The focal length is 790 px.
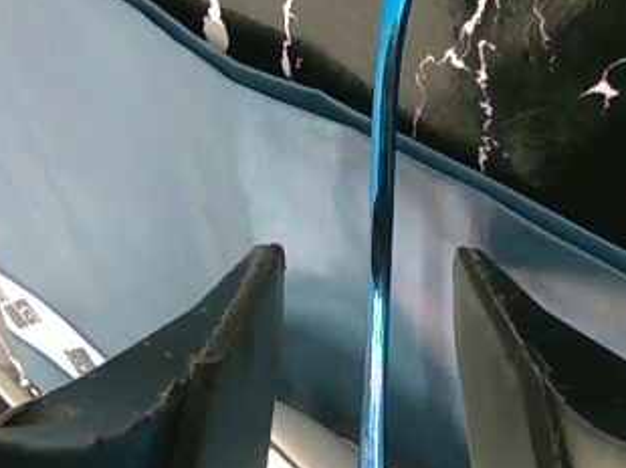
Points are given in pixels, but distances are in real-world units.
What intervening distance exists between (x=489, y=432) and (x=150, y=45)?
0.449 ft

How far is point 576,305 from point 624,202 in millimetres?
24

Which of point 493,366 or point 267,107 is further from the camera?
point 267,107

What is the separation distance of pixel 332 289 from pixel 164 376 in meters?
0.107

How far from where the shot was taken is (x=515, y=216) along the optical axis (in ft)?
0.457

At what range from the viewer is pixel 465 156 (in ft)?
0.477

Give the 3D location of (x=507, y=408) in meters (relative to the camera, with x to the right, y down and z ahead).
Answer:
(0.022, 0.019, 0.088)

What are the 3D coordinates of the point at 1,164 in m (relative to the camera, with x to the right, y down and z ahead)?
(-0.126, -0.029, 0.328)

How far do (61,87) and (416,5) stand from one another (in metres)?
0.150

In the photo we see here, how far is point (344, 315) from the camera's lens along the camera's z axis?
19.8 cm

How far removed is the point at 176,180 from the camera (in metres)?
0.226

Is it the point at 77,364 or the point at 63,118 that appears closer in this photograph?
the point at 63,118

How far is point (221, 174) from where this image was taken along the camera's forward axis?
0.206 meters

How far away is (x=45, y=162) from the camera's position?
11.51 inches

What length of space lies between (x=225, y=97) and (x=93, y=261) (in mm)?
142

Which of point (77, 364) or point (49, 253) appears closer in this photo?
point (49, 253)

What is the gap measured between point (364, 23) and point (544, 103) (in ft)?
0.128

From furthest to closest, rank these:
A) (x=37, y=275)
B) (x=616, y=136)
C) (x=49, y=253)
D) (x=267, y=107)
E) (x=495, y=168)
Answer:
(x=37, y=275), (x=49, y=253), (x=267, y=107), (x=495, y=168), (x=616, y=136)

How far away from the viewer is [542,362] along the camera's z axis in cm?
9.0

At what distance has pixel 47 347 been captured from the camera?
40.9cm

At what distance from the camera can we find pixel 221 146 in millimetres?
199

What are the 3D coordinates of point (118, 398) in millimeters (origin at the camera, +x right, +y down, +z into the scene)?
(-20, 16, 84)

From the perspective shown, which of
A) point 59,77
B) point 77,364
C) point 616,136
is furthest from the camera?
point 77,364
